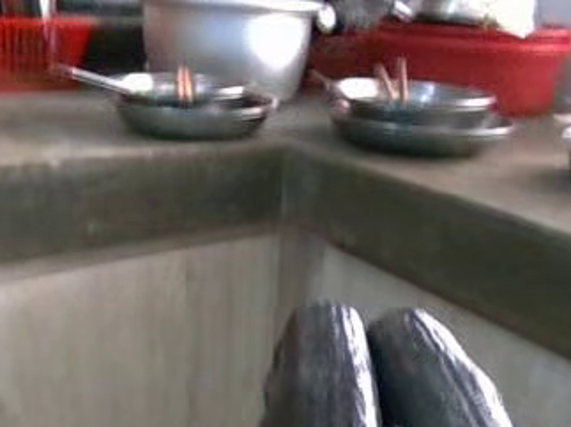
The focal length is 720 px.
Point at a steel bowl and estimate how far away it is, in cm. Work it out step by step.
Position in the image: (250, 39)
Endpoints: (143, 35), (307, 50)
Apparent size = √((307 - 143)² + (50 - 35)²) = 165 px
True size ≈ 19.7 cm
Distance from the camera = focal length × true size / apparent size = 720 × 19.7 / 165 = 86.0 cm
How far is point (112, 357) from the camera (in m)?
0.629
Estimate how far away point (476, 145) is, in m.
0.655
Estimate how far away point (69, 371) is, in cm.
60.8
